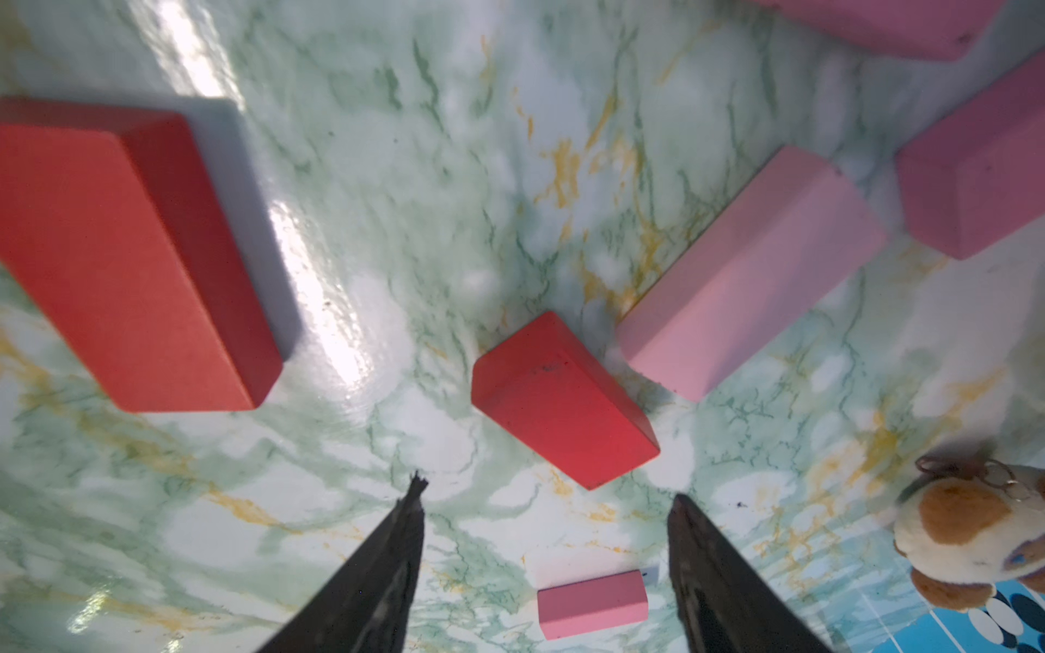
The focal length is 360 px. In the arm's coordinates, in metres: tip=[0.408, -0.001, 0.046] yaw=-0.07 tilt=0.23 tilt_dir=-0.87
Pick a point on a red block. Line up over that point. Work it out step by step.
Red block: pixel (559, 401)
Where the gripper would land: (529, 445)
Error right in the picture ≈ 0.009 m
Error up in the picture ≈ 0.018 m
Picture right, in the arm's axes = (cos(yaw), sin(yaw)) = (cos(-0.07), sin(-0.07)) = (0.998, -0.070)
Picture up, in the arm's axes = (-sin(yaw), cos(yaw)) = (0.070, 0.998)
Move = error right × picture right + error up × picture up = 0.009 × (0.998, -0.070) + 0.018 × (0.070, 0.998) = (0.010, 0.017) m
Goal = tip + move = (0.408, -0.001) + (0.010, 0.017) = (0.418, 0.016) m
Distance to move = √(0.010² + 0.017²) = 0.01972 m
Already lined up (within 0.02 m)? 0.01972 < 0.02, so yes
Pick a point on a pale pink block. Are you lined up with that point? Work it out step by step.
Pale pink block: pixel (746, 272)
Where the gripper would land: (529, 445)
Error right in the picture ≈ 0.050 m
Error up in the picture ≈ 0.054 m
Picture right, in the arm's axes = (cos(yaw), sin(yaw)) = (cos(-0.07), sin(-0.07)) = (0.998, -0.070)
Picture up, in the arm's axes = (-sin(yaw), cos(yaw)) = (0.070, 0.998)
Move = error right × picture right + error up × picture up = 0.050 × (0.998, -0.070) + 0.054 × (0.070, 0.998) = (0.054, 0.050) m
Goal = tip + move = (0.408, -0.001) + (0.054, 0.050) = (0.462, 0.049) m
Distance to move = √(0.054² + 0.050²) = 0.074 m
Lined up (within 0.02 m)? 0.074 ≥ 0.02, so no
